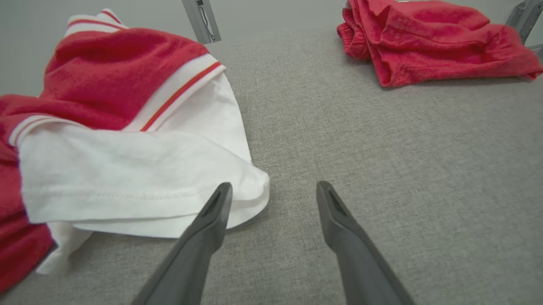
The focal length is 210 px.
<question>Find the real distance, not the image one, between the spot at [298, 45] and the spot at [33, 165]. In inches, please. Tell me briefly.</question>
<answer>The distance of the spot at [298, 45] from the spot at [33, 165] is about 10.7 in.</answer>
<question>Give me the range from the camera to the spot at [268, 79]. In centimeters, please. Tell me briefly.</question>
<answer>The range from the camera to the spot at [268, 79] is 21.5 cm.</answer>
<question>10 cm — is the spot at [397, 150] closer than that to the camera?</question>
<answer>no</answer>
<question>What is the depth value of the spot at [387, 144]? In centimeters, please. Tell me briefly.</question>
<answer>The depth of the spot at [387, 144] is 14.8 cm.</answer>
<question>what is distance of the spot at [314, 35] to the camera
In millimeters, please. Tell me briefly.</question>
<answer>Looking through the camera, the spot at [314, 35] is about 276 mm away.</answer>
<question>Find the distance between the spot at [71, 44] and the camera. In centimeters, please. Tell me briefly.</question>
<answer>Measured from the camera, the spot at [71, 44] is 12.3 cm away.</answer>
